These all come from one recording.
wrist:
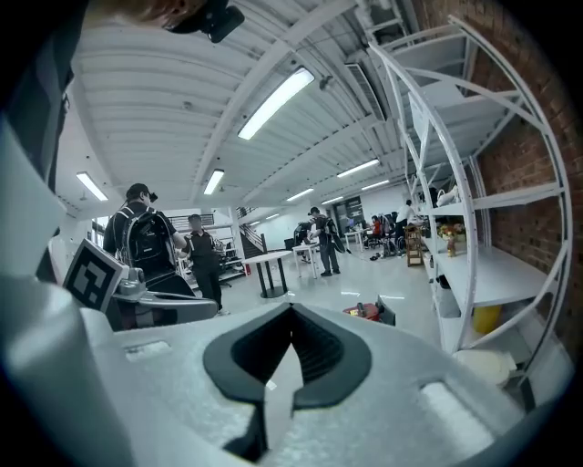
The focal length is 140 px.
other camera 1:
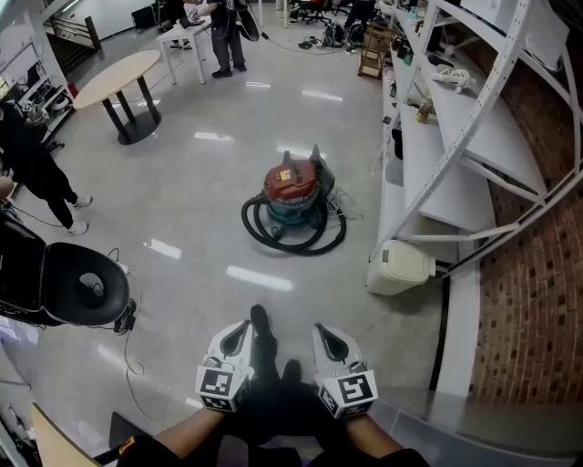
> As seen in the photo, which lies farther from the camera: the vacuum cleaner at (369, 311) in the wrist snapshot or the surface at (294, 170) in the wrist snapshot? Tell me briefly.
My answer is the surface at (294, 170) in the wrist snapshot.
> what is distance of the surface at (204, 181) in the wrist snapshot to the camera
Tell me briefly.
I'd say 3.00 m.
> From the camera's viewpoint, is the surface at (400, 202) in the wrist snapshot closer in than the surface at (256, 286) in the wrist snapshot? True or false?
false
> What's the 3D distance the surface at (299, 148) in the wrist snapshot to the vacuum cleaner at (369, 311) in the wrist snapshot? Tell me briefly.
That's roughly 3.12 m.
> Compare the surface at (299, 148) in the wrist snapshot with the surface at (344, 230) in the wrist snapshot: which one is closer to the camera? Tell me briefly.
Looks like the surface at (299, 148) in the wrist snapshot.
